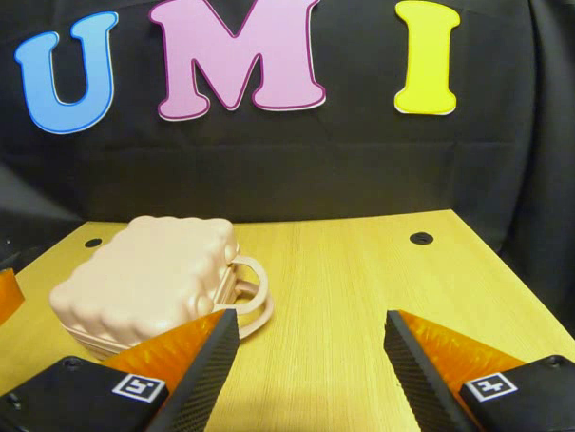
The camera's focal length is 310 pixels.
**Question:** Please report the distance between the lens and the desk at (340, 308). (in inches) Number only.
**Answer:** 19.3

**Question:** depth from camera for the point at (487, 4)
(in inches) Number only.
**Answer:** 17.7

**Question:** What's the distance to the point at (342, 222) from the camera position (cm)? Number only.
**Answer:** 78.2

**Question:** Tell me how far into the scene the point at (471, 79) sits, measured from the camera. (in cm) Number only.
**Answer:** 55.9

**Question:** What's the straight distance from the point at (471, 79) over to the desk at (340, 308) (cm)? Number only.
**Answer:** 64.6

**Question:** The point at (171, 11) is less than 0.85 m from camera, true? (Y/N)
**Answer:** Y

